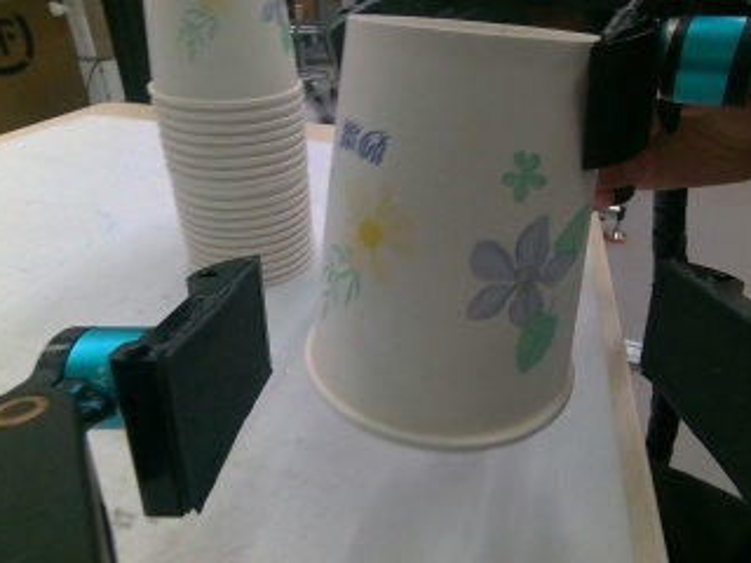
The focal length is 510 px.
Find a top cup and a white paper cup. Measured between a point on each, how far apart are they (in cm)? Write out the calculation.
Top cup: pixel (219, 41), depth ≈ 21.4 cm
White paper cup: pixel (461, 195), depth ≈ 9.2 cm
Difference in the image plane ≈ 12.4 cm
Depth difference = 21.4 − 9.2 = 12.2 cm
Distance = √(difference in the image plane² + depth difference²) = √(12.4² + 12.2²) = 17.4 cm
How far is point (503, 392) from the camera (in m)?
0.108
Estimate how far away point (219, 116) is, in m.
0.227
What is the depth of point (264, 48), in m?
0.224
